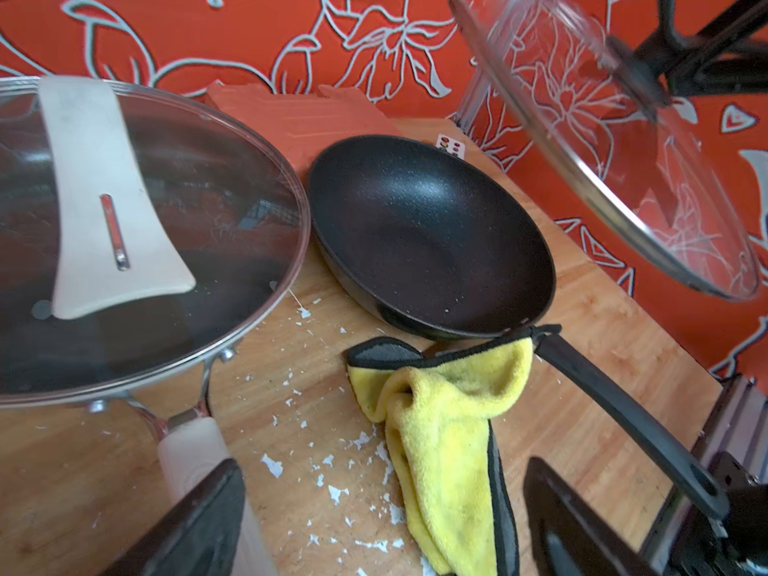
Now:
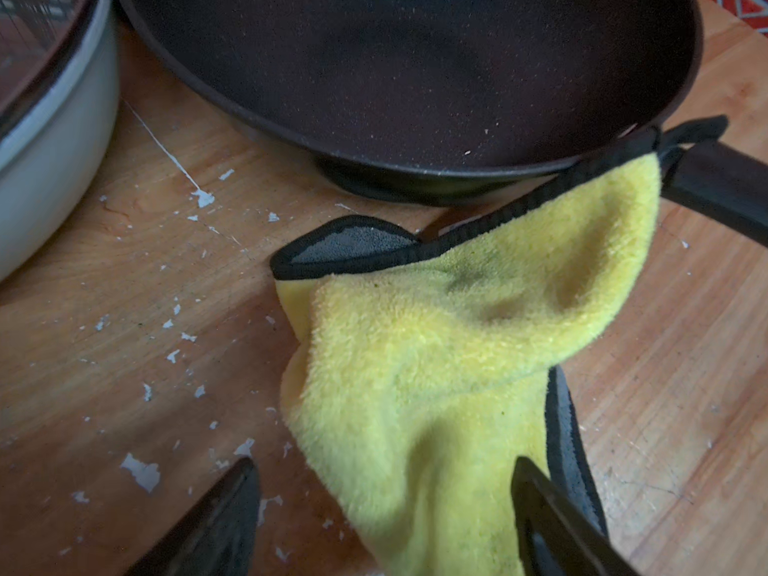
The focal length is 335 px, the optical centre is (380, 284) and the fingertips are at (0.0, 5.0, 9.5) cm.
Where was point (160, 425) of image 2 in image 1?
[282, 440]
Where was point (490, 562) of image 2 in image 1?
[462, 517]
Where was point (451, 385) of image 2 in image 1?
[457, 415]
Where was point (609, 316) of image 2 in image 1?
[514, 400]
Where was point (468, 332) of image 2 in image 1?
[463, 395]
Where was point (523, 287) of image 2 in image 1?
[479, 385]
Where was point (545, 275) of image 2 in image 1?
[489, 381]
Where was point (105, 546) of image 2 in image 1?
[253, 504]
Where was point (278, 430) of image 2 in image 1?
[346, 452]
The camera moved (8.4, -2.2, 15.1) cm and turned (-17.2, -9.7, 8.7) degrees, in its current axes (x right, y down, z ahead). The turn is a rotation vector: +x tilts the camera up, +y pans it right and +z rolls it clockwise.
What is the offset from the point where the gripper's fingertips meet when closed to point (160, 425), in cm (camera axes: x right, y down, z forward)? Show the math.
Same point in image 1: (282, 440)
Lens distortion: small
With the camera's turn undone = (282, 440) rotated by (17.2, 9.7, -8.7) degrees = (362, 334)
Disparity in x = 362 - 160 = 202 px
Pixels from centre = 362 - 380 = -18 px
Depth = (focal length * move right - pixels from centre * move ahead) / disparity = (335 * 8.4 - (-18) * 15.1) / 202 = (2814 - (-271.8)) / 202 = 3085.8 / 202 = 15.3 cm
Right of the camera: about -10.1 cm
Down from the camera: about 6.0 cm
Offset = (right, down, depth) - fingertips = (-10.1, 6.0, 15.3) - (0.0, 5.0, 9.5) = (-10.1, 1.0, 5.8) cm
If I closed now, would that point be between the fingertips? no
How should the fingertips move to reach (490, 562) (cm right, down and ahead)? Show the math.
Same point in image 1: (462, 517)
Lens distortion: small
With the camera's turn undone = (462, 517) rotated by (17.2, 9.7, -8.7) degrees = (534, 383)
Disparity in y = 383 - 562 = -179 px
Pixels from centre = 383 - 284 = 99 px
Depth = (focal length * move down - pixels from centre * move ahead) / disparity = (335 * (-2.2) - 99 * 15.1) / (-179) = (-737 - 1494.9) / (-179) = -2231.9 / (-179) = 12.5 cm
Right of the camera: about 4.1 cm
Down from the camera: about 9.8 cm
Offset = (right, down, depth) - fingertips = (4.1, 9.8, 12.5) - (0.0, 5.0, 9.5) = (4.1, 4.8, 3.0) cm
If I closed now, would that point be between the fingertips? no
